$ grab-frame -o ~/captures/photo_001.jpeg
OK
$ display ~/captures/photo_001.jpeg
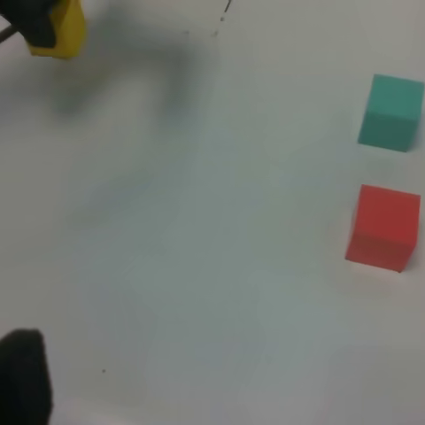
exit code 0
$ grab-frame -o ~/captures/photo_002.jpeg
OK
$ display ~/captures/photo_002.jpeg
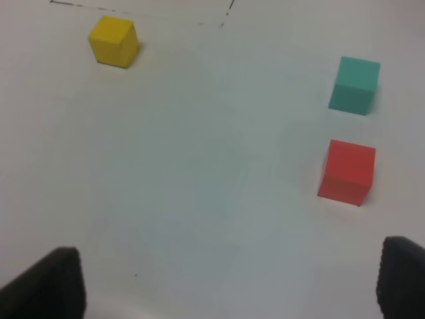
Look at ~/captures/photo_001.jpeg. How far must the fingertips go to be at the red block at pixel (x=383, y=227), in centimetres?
25.2 cm.

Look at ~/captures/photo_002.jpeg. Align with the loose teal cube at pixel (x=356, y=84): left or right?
Right.

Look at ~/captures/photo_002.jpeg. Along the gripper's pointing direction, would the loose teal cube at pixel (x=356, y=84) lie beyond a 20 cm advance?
Yes.

